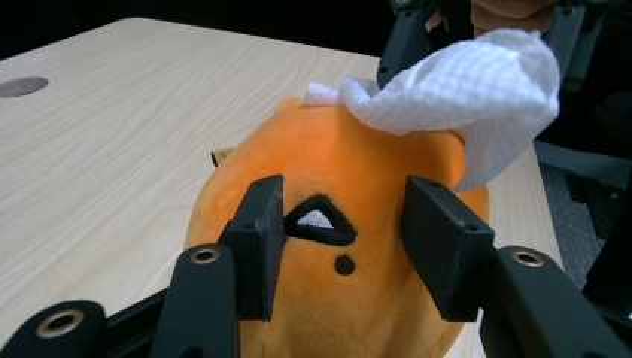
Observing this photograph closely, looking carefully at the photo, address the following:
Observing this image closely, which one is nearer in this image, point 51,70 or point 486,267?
point 486,267

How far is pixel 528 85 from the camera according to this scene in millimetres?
88

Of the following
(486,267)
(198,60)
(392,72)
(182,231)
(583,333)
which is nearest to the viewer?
(583,333)

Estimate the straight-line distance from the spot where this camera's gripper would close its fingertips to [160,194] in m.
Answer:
0.170

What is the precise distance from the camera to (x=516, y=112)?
0.090 metres

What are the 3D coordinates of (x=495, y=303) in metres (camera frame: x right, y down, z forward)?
(0.038, 0.026, 0.067)

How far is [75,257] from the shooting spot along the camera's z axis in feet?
0.628

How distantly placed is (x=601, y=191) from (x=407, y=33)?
1.550m

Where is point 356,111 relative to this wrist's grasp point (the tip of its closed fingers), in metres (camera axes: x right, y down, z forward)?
(0.005, -0.032, 0.004)

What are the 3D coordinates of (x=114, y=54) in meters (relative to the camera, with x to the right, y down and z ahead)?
(-0.262, -0.162, 0.416)

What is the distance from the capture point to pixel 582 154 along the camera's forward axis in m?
1.220

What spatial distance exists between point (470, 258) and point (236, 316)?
4.9cm

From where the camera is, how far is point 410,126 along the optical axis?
0.357 feet

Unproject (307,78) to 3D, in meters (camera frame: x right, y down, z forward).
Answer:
(-0.010, -0.119, 0.383)

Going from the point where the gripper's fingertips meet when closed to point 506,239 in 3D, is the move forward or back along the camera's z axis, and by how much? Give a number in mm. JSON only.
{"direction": "forward", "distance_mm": 103}

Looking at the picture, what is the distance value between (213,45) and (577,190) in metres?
1.438

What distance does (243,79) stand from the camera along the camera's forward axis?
372 mm

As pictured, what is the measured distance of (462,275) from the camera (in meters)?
0.071

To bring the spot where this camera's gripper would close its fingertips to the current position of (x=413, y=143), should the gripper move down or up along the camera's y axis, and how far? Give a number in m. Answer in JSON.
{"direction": "up", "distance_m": 0.019}

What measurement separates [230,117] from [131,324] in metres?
0.271

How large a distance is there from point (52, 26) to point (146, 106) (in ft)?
7.407

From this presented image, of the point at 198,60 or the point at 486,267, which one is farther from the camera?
the point at 198,60

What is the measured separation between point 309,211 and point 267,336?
36mm

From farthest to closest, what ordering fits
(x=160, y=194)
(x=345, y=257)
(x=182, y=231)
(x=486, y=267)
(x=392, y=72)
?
(x=160, y=194), (x=182, y=231), (x=392, y=72), (x=345, y=257), (x=486, y=267)

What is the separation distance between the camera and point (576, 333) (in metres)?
0.048

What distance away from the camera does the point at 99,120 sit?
0.986ft
